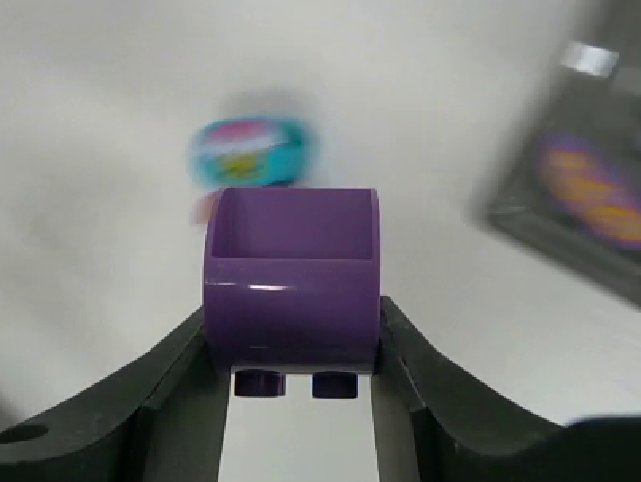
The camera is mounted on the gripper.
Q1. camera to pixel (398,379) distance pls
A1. 94 millimeters

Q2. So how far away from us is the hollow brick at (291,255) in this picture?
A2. 120 millimeters

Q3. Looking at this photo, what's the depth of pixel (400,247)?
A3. 344 millimeters

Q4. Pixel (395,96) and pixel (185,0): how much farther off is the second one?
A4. 58 millimeters

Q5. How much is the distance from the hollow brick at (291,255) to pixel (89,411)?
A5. 49 millimeters

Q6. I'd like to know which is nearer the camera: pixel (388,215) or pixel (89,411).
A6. pixel (89,411)

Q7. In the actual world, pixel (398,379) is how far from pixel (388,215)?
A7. 255 millimeters

